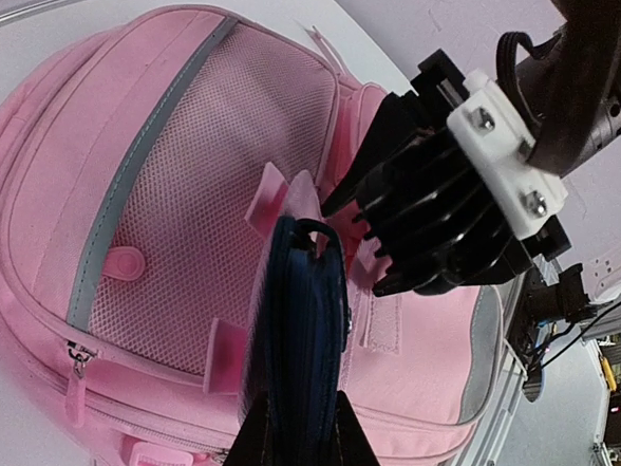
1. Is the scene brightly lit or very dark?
Brightly lit
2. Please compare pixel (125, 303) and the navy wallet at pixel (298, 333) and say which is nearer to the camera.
The navy wallet at pixel (298, 333).
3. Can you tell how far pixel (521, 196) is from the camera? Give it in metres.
Approx. 0.077 m.
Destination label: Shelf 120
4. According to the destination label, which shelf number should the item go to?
The item should go to shelf 120.
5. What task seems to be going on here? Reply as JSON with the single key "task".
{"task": "moving a dark blue item into or out of a pink bag"}
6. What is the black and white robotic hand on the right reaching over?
An open pink bag
